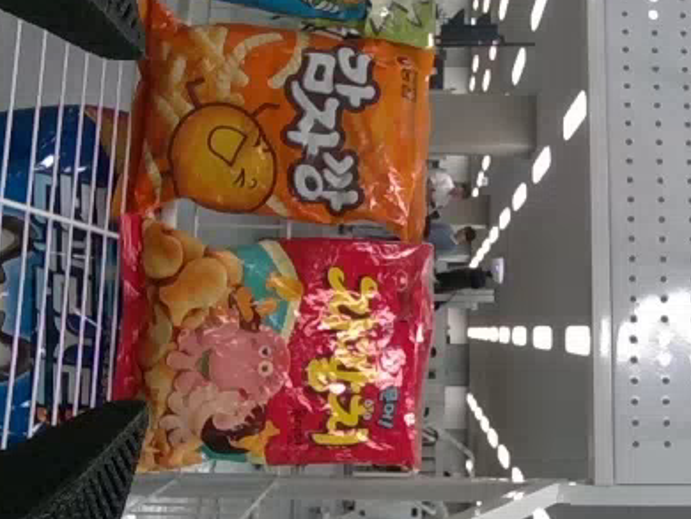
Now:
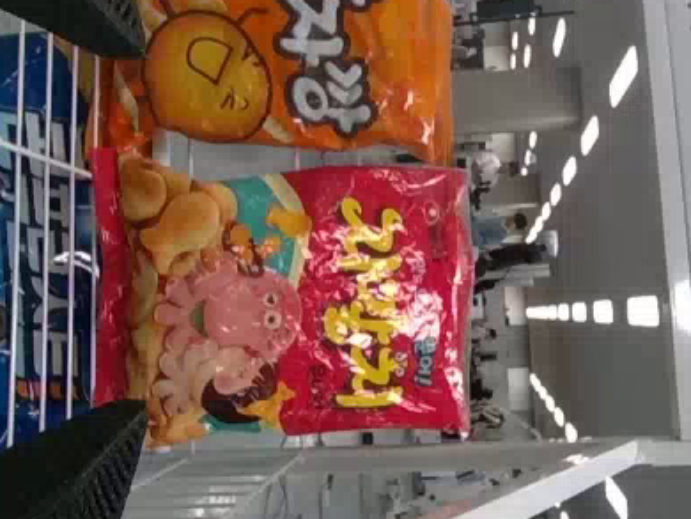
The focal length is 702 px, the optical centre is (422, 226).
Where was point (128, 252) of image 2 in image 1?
[146, 303]
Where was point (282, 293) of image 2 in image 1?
[275, 346]
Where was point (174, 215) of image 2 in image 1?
[189, 276]
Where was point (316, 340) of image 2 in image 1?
[300, 387]
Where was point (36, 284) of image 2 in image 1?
[57, 323]
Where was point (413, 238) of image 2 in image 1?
[386, 302]
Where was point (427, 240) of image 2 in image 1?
[397, 304]
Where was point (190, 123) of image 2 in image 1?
[206, 196]
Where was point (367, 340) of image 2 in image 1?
[342, 389]
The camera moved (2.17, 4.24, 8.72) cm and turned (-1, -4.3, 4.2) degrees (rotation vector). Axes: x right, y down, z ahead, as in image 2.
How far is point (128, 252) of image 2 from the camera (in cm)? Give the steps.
Same point in image 1: (146, 303)
Lens distortion: small
With the camera's turn undone = (146, 303) rotated by (1, 4.3, -4.2) degrees = (211, 306)
Parallax in x = 211 − 128 = 83 px
Pixels from centre = 211 − 422 = -211 px
Depth = (focal length × move right − pixels from centre × move ahead) / parallax = (702 × 2.17 − (-211) × 8.72) / 83 = (1523.34 − (-1839.92)) / 83 = 3363.26 / 83 = 40.5 cm
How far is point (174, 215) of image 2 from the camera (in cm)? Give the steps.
Same point in image 1: (189, 276)
Lens distortion: small
With the camera's turn undone = (189, 276) rotated by (1, 4.3, -4.2) degrees = (250, 277)
Parallax in x = 250 − 174 = 76 px
Pixels from centre = 250 − 422 = -172 px
Depth = (focal length × move right − pixels from centre × move ahead) / parallax = (702 × 2.17 − (-172) × 8.72) / 76 = (1523.34 − (-1499.84)) / 76 = 3023.18 / 76 = 39.8 cm
